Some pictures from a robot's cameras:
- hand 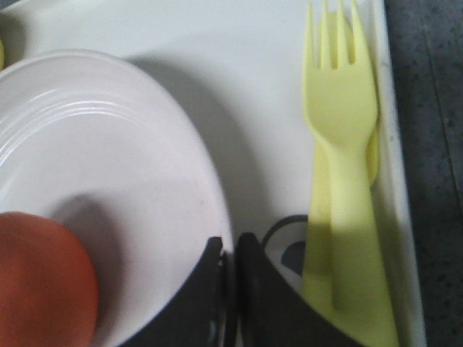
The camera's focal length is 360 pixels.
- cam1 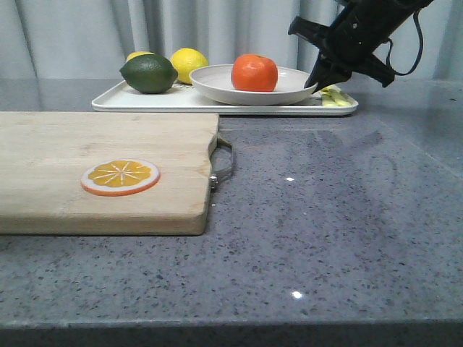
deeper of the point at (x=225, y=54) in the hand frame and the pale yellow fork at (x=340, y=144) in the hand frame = The point at (x=225, y=54) in the hand frame
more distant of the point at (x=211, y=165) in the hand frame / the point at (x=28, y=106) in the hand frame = The point at (x=28, y=106) in the hand frame
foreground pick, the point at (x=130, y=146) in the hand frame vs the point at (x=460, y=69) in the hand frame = The point at (x=460, y=69) in the hand frame
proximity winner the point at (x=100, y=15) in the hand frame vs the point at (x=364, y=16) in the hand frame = The point at (x=364, y=16) in the hand frame
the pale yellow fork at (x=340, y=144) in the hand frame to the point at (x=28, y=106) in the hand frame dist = 5.9 inches
